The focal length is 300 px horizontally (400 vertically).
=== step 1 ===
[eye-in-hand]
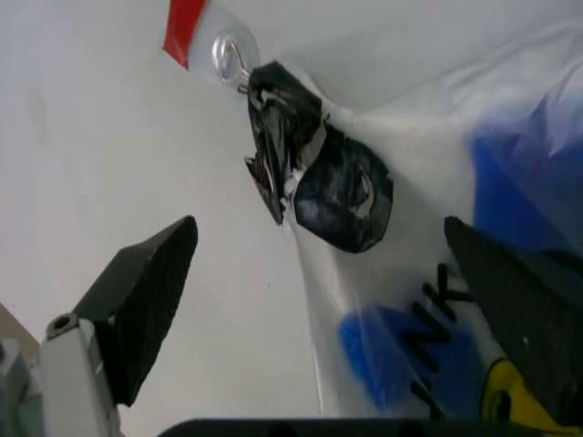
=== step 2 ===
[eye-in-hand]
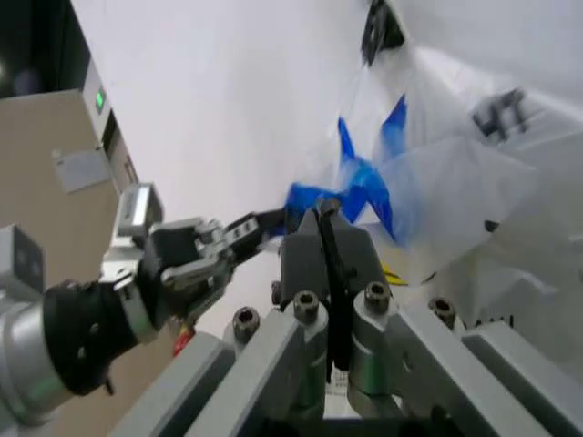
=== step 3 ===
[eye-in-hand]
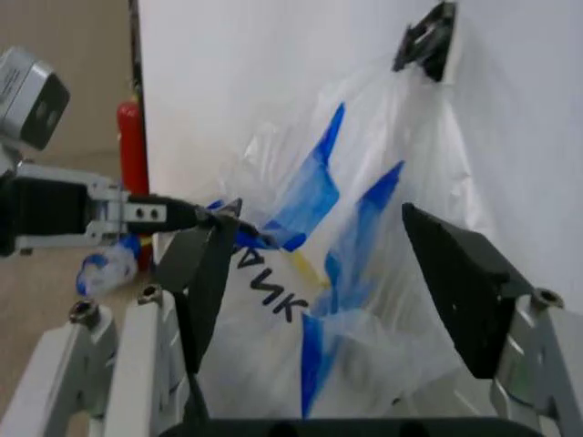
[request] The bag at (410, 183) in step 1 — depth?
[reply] approximately 15.9 centimetres
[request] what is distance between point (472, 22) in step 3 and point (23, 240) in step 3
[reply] approximately 39.1 centimetres
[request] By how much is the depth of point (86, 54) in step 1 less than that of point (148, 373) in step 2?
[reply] 162.0 centimetres
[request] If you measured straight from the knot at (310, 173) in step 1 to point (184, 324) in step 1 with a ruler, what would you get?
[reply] approximately 28.6 centimetres
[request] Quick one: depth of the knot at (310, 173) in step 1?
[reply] approximately 16.6 centimetres
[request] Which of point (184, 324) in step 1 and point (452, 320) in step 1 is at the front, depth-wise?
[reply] point (452, 320) in step 1
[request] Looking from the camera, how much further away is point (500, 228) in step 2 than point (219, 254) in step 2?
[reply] approximately 8.9 centimetres
